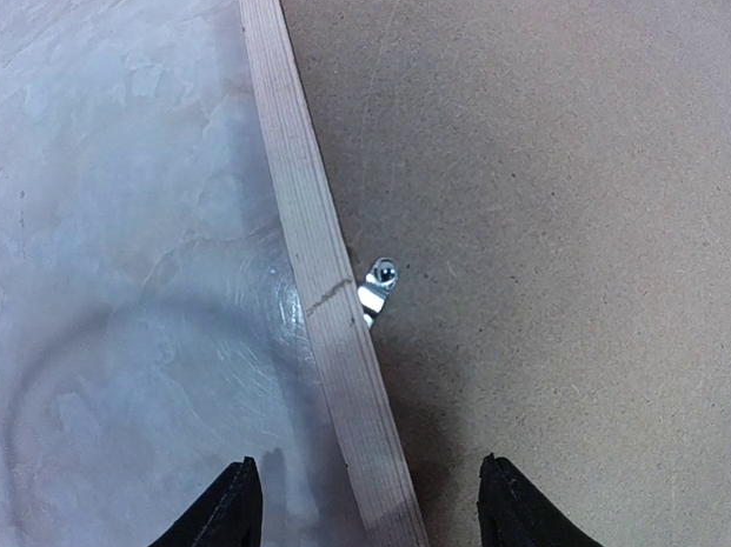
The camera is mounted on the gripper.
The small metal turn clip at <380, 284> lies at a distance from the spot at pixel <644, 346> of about 91 millimeters.
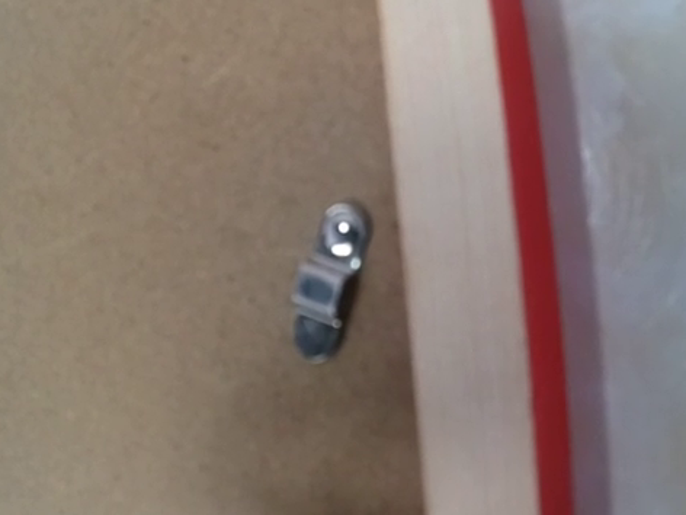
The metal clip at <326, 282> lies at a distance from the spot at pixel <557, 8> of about 52 millimeters.
